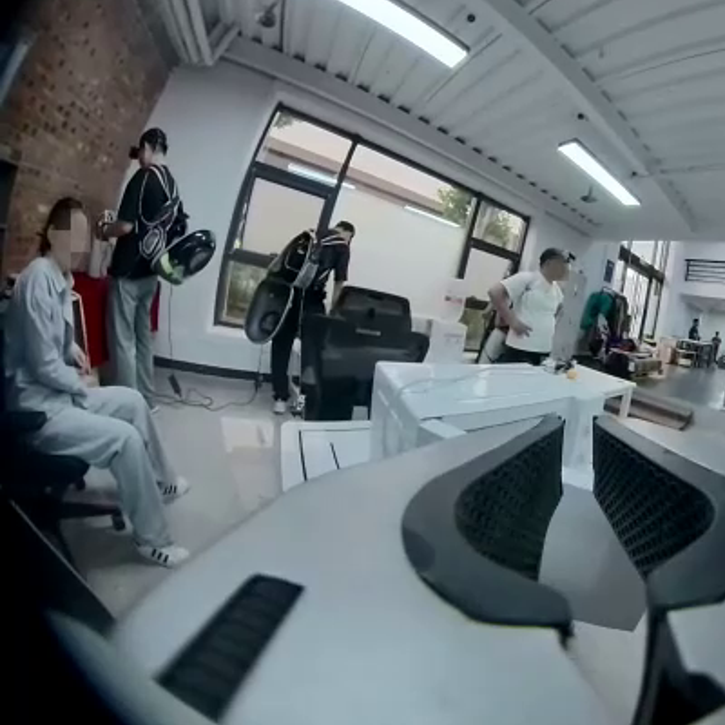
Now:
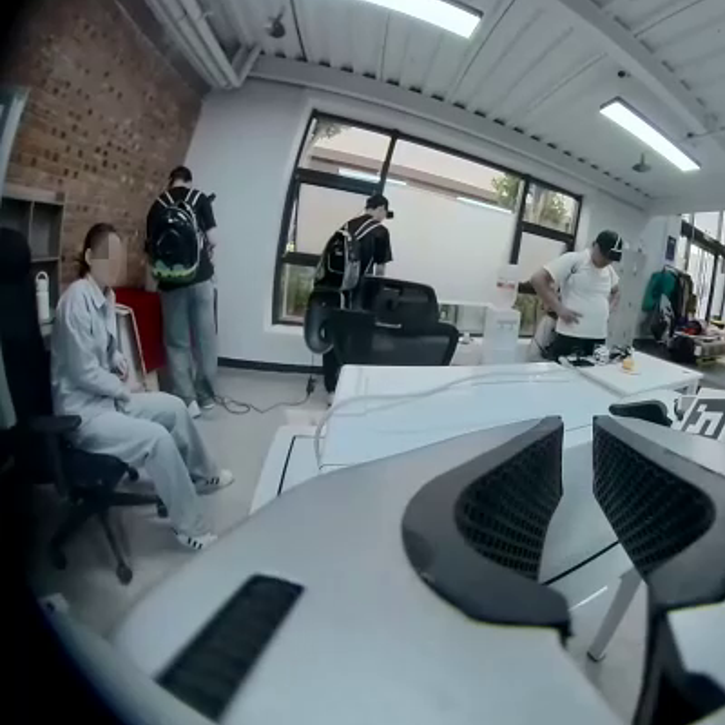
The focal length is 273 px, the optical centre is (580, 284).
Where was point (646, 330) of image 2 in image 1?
[583, 347]
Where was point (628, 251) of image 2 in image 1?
[570, 271]
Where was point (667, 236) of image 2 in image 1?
[606, 260]
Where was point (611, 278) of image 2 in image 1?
[558, 296]
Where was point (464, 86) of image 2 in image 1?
[433, 103]
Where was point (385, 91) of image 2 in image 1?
[354, 96]
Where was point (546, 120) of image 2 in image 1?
[505, 145]
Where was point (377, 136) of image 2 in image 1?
[337, 138]
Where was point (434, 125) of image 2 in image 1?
[396, 136]
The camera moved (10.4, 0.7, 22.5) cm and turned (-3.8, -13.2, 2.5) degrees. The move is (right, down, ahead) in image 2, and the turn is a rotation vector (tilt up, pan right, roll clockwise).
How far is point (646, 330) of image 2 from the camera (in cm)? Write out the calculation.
Match in image 1: (583, 347)
Lens distortion: small
Without the rotation = (583, 347) rotated by (3.8, 13.2, -2.5) degrees = (649, 328)
Disparity in x = 649 - 646 = 3 px, too small to triangulate
Estimated depth ≈ 475.3 cm
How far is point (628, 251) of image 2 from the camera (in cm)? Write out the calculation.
Match in image 1: (570, 271)
Lens distortion: small
Without the rotation = (570, 271) rotated by (3.8, 13.2, -2.5) degrees = (633, 251)
Disparity in x = 633 - 628 = 5 px, too small to triangulate
Estimated depth ≈ 385.3 cm
